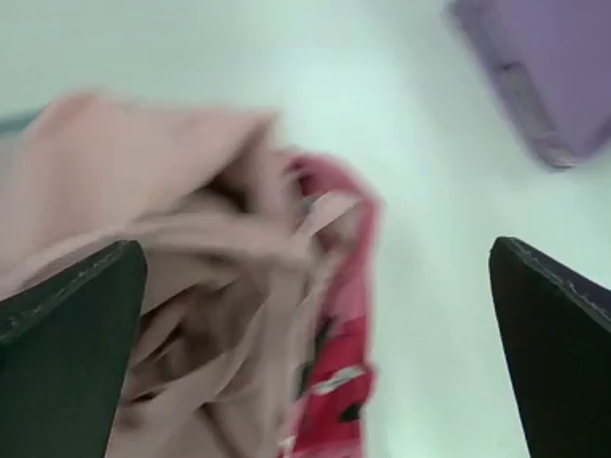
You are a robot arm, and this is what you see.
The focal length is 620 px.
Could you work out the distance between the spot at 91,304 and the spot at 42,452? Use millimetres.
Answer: 28 mm
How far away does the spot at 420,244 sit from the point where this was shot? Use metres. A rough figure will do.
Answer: 0.48 m
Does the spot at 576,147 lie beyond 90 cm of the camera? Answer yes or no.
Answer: no
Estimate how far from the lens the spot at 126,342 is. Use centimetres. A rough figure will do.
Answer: 14 cm
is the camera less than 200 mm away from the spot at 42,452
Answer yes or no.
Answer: yes
